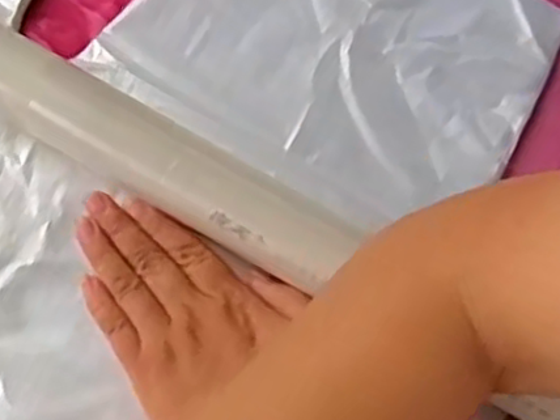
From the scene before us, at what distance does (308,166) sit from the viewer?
0.421 m

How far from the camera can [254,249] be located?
14.94 inches

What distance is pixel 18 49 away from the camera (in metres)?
0.388

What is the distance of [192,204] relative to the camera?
383mm

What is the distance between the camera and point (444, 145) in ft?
1.417

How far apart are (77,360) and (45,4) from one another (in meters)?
0.191

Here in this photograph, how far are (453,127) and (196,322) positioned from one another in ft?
0.544

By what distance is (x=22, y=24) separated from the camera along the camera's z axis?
0.424 meters

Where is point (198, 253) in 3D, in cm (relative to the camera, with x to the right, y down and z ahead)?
(-4.0, 2.0, 38.9)

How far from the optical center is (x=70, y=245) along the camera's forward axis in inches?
15.49

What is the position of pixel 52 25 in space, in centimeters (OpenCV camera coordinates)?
(-12.3, -9.9, 42.9)

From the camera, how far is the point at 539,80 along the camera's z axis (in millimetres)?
448

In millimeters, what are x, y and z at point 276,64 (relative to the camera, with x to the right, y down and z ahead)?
(-4, -76, 436)

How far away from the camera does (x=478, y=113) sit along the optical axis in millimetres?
440
